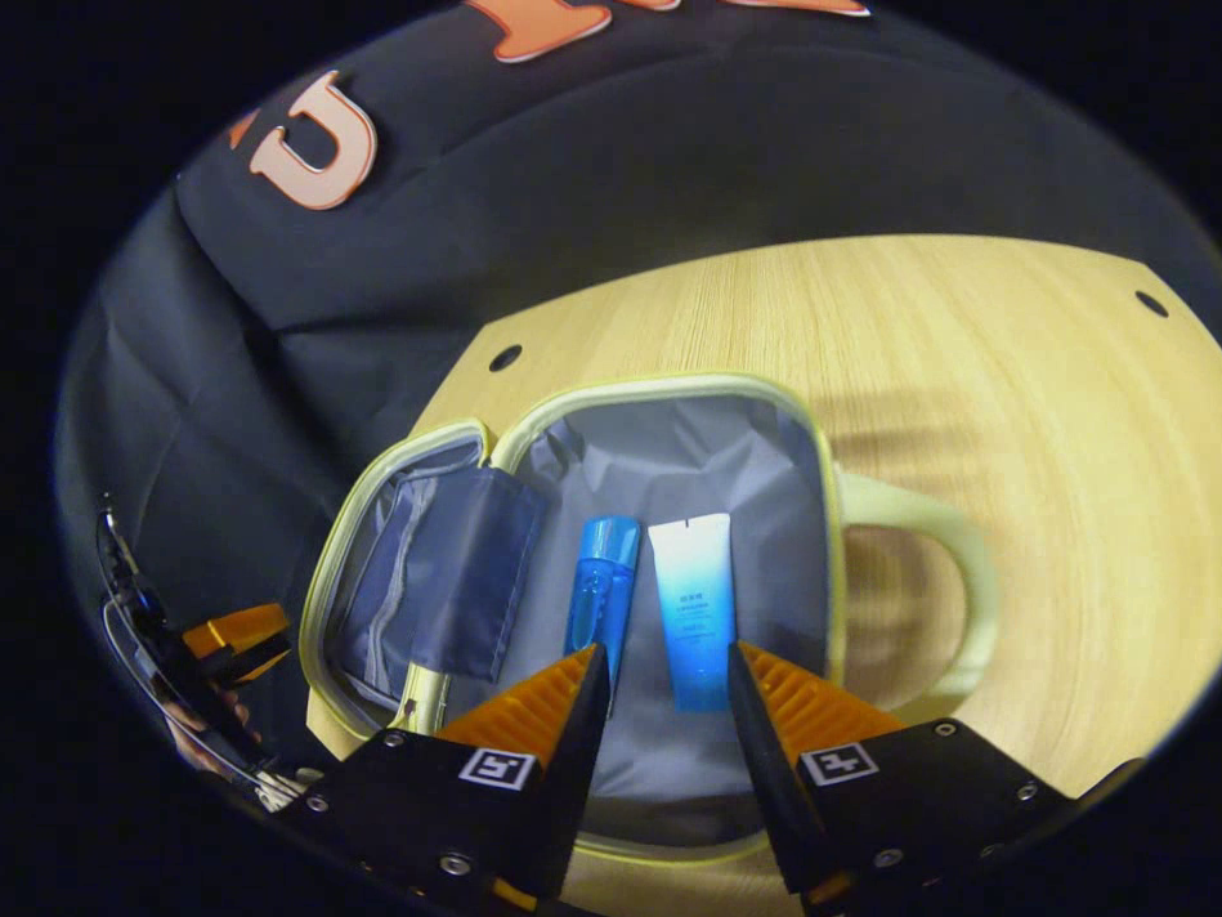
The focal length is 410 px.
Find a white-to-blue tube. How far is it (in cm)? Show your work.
Location: (693, 605)
Edges: (660, 614), (734, 611)
Size in the image = √((734 − 660)² + (614 − 611)²) = 74 px
Real size ≈ 3.8 cm
Distance = focal length × real size / size in the image = 410 × 3.8 / 74 = 21.1 cm
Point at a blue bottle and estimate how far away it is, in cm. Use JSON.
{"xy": [600, 599], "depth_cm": 21.7}
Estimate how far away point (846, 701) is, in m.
0.092
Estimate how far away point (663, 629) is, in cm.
20.1
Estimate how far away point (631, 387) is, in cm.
24.2
